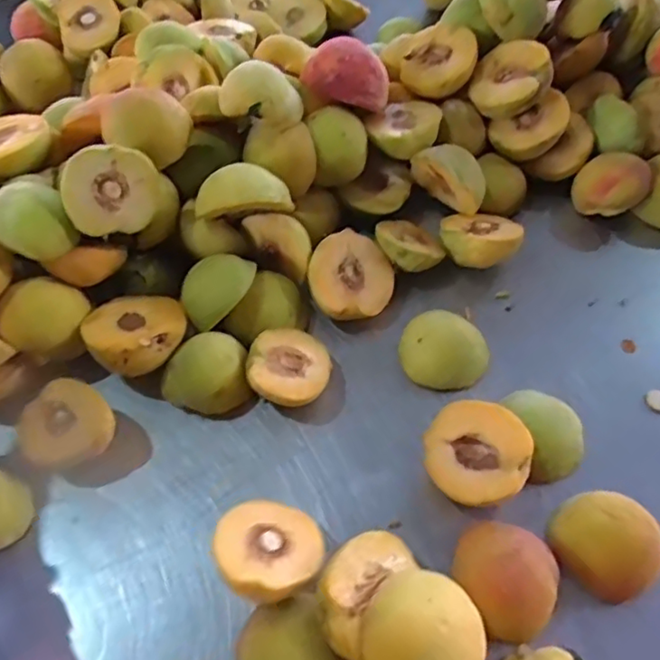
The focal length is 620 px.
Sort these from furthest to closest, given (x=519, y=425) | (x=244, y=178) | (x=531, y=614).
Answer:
1. (x=244, y=178)
2. (x=519, y=425)
3. (x=531, y=614)

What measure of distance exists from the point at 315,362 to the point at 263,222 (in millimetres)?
109

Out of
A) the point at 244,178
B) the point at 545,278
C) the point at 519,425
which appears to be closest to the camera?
the point at 519,425

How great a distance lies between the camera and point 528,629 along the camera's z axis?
1.082 ft

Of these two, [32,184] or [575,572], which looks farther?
[32,184]

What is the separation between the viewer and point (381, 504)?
14.99 inches

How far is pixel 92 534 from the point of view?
0.38 metres

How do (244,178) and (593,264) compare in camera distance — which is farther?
(593,264)

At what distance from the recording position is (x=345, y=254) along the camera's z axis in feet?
1.44

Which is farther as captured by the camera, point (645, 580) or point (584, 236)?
point (584, 236)

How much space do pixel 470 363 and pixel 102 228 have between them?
26.0 centimetres

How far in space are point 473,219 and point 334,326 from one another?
0.13 metres

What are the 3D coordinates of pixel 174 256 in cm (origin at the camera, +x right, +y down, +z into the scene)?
(-12.0, -5.7, 47.5)

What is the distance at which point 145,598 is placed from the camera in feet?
1.16

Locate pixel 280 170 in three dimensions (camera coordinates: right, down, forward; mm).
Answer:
(-35, -113, 436)

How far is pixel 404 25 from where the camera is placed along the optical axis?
580 mm

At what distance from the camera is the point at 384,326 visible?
0.45m

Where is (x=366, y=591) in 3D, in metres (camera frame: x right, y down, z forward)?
(0.019, 0.136, 0.321)

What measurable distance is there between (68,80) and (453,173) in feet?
1.24

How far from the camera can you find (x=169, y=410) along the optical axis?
1.383ft

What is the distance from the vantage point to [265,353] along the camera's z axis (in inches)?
16.02

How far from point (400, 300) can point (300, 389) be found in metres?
0.11

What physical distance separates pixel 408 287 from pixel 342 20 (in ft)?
1.02
